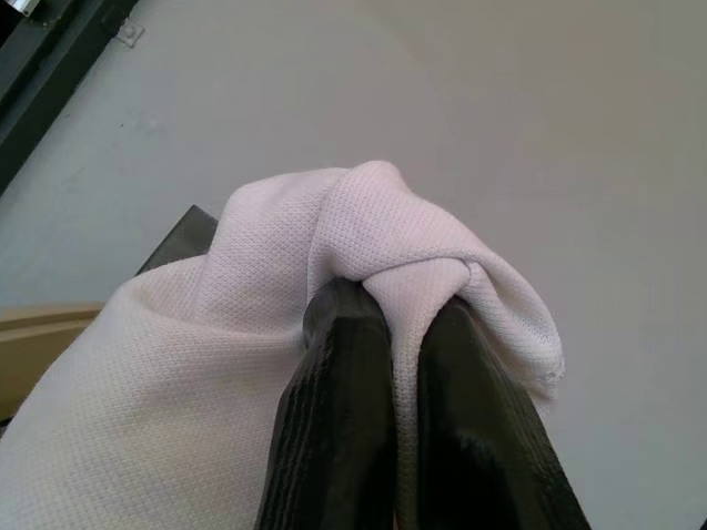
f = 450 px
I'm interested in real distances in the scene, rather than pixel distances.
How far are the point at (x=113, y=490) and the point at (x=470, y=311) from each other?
6.6 cm
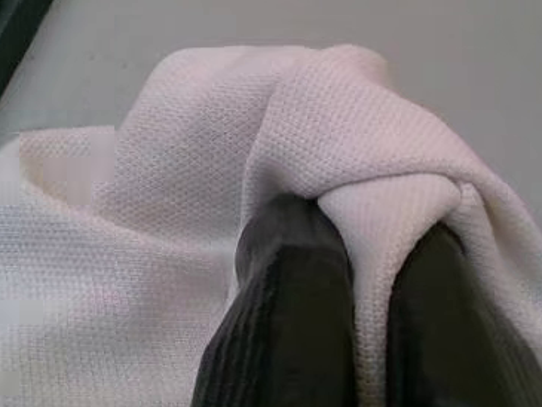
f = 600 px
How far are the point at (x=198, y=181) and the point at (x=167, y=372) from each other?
3.1 cm
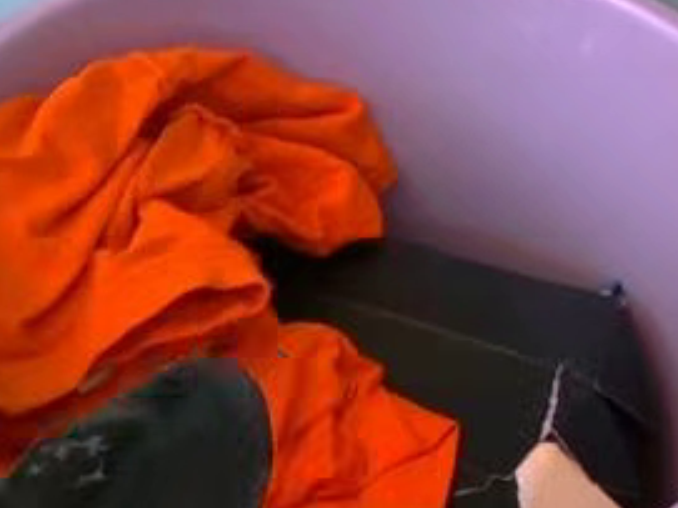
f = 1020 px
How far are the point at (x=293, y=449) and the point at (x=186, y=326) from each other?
5.6 cm
